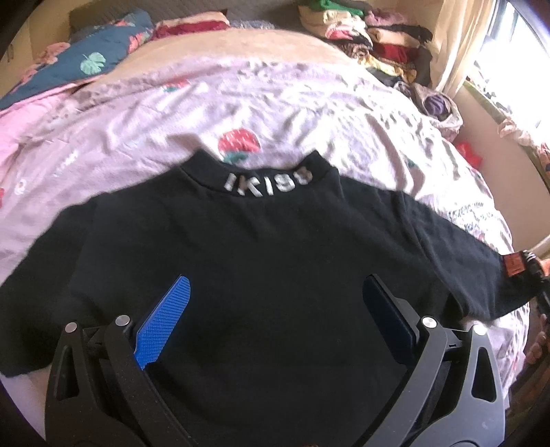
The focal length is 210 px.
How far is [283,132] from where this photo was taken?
28.6 cm

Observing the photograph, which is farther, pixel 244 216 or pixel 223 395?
pixel 244 216

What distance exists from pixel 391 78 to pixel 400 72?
12.4 cm

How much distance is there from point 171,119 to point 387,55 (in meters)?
1.563

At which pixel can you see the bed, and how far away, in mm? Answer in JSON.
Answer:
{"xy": [309, 113], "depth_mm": 328}

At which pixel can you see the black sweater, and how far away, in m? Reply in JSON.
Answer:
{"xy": [258, 275], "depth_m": 0.164}

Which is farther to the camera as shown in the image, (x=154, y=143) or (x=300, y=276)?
(x=154, y=143)

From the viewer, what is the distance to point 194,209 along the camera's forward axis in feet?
0.604

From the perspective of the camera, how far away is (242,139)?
0.872 feet

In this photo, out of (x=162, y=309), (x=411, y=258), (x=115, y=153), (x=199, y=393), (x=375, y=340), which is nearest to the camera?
(x=162, y=309)

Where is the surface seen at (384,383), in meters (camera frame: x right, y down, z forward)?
(0.092, 0.137, 0.119)

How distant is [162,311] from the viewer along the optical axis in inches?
3.08

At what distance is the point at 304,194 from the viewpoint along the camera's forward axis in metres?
0.214

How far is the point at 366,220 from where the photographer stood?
0.681ft

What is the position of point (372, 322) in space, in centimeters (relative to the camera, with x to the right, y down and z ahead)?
(8.5, 9.0, 15.5)

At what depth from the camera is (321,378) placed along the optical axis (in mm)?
127

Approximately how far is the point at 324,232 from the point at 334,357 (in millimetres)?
112

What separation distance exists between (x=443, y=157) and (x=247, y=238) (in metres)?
0.449

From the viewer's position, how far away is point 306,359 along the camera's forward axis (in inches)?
5.28
